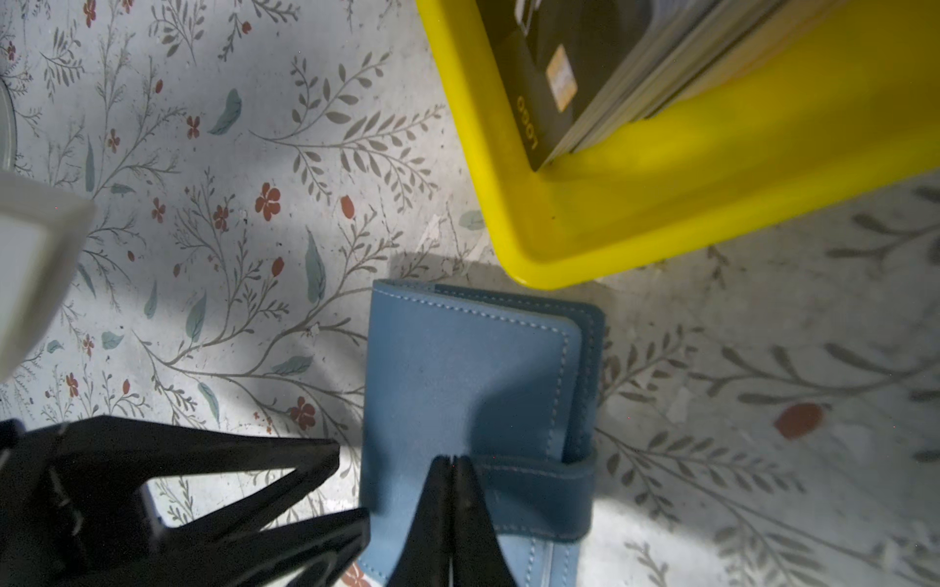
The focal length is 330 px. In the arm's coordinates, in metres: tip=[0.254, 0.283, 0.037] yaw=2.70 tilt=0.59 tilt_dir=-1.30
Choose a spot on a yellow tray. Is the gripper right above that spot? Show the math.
Yellow tray: at (824, 127)
Spot straight below the gripper: (488, 435)
Error right in the image ≈ 0.085 m
Error up in the image ≈ 0.088 m
Image right, in the arm's axes = (cos(yaw), sin(yaw)) = (cos(2.70), sin(2.70)) = (-0.904, 0.427)
Image up, in the arm's axes = (-sin(yaw), cos(yaw)) = (-0.427, -0.904)
Move = error right × image right + error up × image up = 0.085 × (-0.904, 0.427) + 0.088 × (-0.427, -0.904) = (-0.114, -0.043) m
New position = tip + move = (0.254, 0.283) + (-0.114, -0.043) = (0.140, 0.240) m
Distance to move = √((-0.114)² + (-0.043)²) = 0.122 m
Lined up (within 0.02 m)? 0.122 ≥ 0.02, so no
